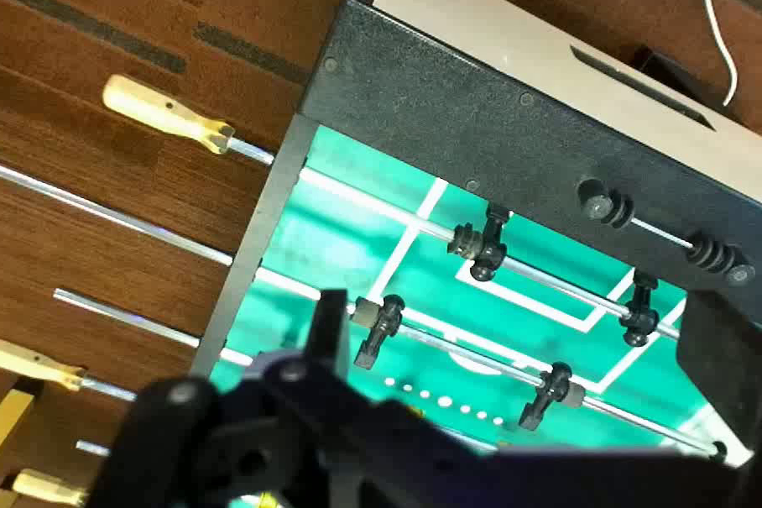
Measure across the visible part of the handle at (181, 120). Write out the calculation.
True size ≈ 13.4 cm
Opposite edges: (104, 87), (228, 140)
Apparent size = √((228 - 104)² + (140 - 87)²) = 135 px
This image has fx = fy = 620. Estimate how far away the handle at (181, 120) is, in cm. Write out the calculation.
Depth = focal length · true size / apparent size = 620 · 13.4 / 135 = 61.5 cm
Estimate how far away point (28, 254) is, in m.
2.170
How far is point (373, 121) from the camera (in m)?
0.575
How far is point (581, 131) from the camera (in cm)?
57.0
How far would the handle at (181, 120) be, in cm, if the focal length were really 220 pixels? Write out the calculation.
Depth = focal length · true size / apparent size = 220 · 13.4 / 135 = 21.8 cm
